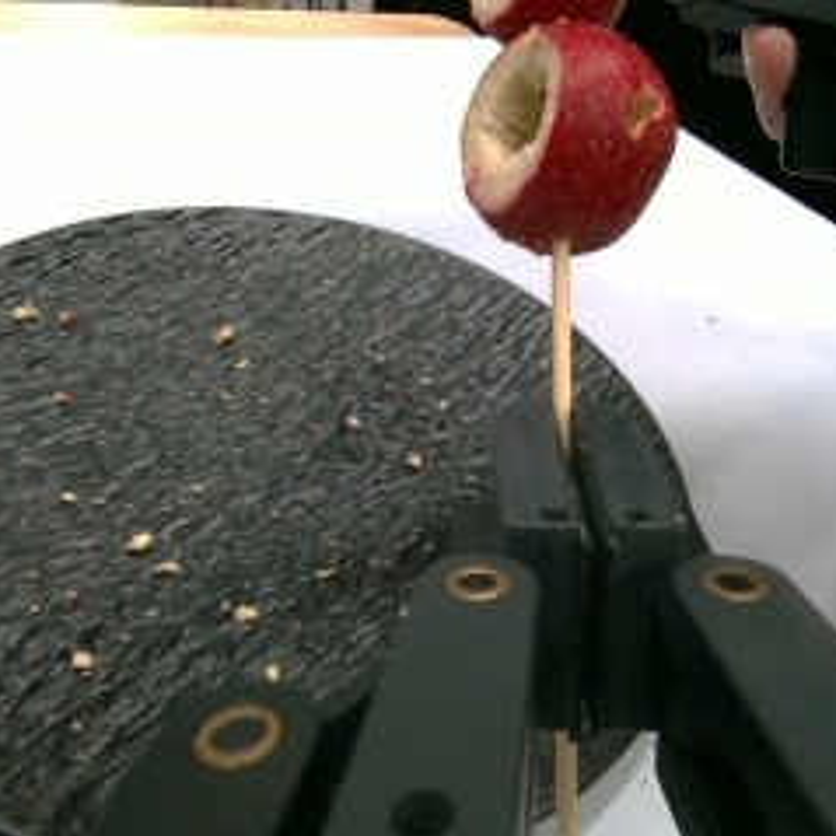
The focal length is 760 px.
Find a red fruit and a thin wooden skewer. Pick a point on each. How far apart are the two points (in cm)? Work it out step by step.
Red fruit: pixel (571, 117), depth ≈ 9.2 cm
Thin wooden skewer: pixel (561, 411), depth ≈ 11.3 cm
Offset in the image plane ≈ 3.5 cm
Depth offset = 11.3 - 9.2 = 2.1 cm
Distance = √(offset in the image plane² + depth offset²) = √(3.5² + 2.1²) = 4.1 cm
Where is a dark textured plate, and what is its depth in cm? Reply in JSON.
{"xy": [15, 435], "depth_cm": 17.7}
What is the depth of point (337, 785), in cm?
6.0
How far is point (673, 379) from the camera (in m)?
0.30
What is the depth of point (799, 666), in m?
0.06
